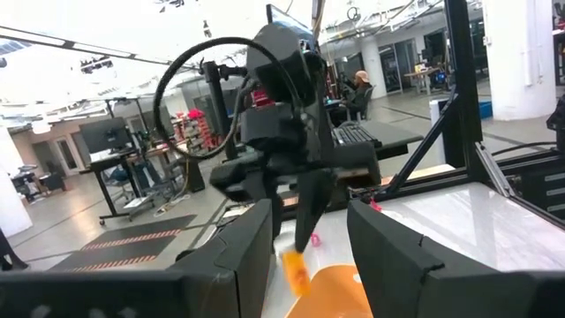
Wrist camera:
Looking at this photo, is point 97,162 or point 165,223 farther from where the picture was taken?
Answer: point 97,162
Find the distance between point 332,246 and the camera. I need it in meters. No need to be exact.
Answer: 0.5
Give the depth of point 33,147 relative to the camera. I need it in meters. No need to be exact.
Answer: 4.5
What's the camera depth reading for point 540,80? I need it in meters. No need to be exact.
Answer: 3.1
